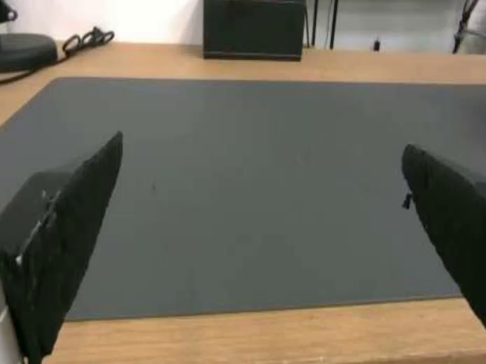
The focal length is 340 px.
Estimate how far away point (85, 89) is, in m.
0.482
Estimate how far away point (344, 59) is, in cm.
71.7
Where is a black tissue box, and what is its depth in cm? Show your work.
Pixel: (260, 28)
Edges: (203, 23), (304, 25)
Size in the image = √((304 - 203)² + (25 - 23)²) = 101 px
True size ≈ 19.5 cm
Distance = focal length × true size / size in the image = 340 × 19.5 / 101 = 65.6 cm
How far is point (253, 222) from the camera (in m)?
0.266
